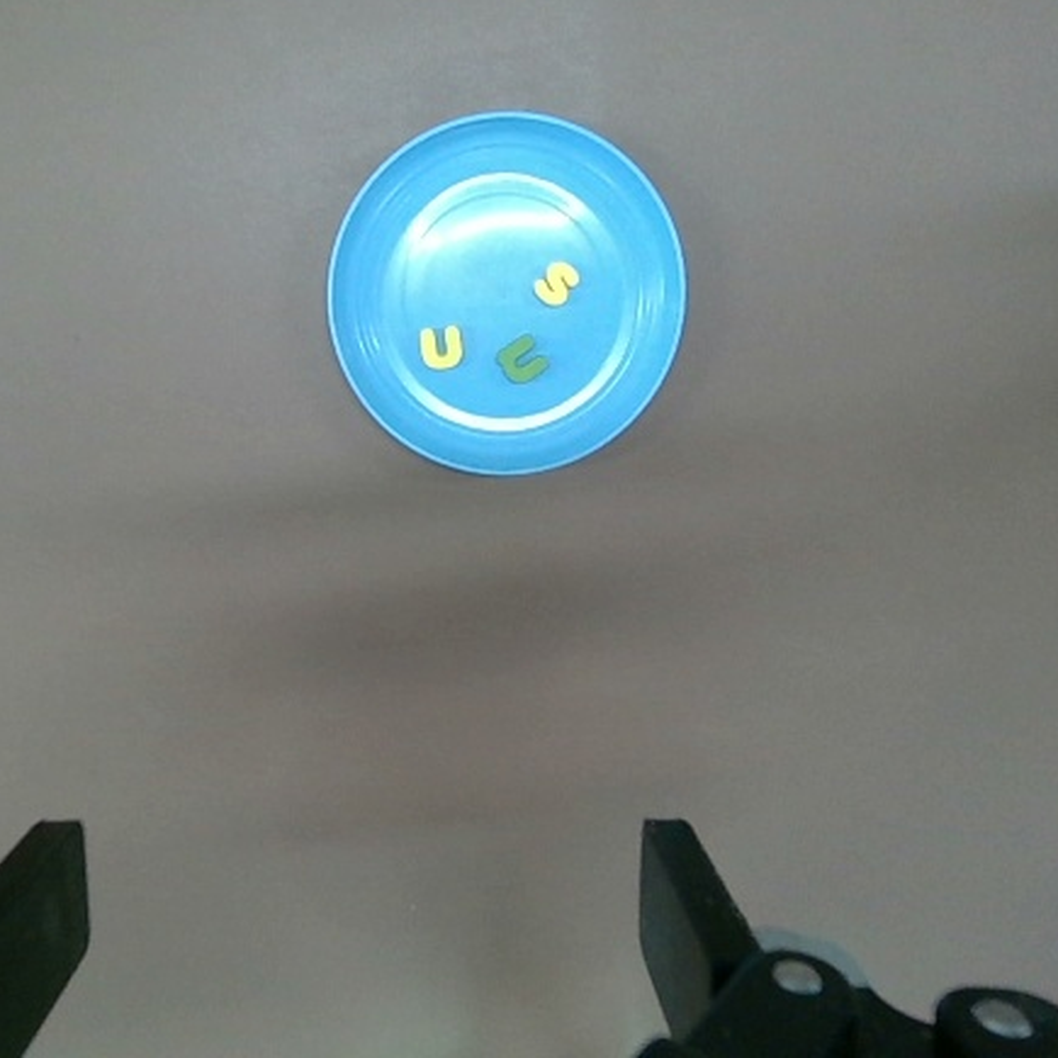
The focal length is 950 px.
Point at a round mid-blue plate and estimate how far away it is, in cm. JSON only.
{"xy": [507, 290], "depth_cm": 53.7}
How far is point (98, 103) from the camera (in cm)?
52.3
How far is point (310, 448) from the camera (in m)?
0.563
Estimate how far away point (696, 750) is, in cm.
60.1
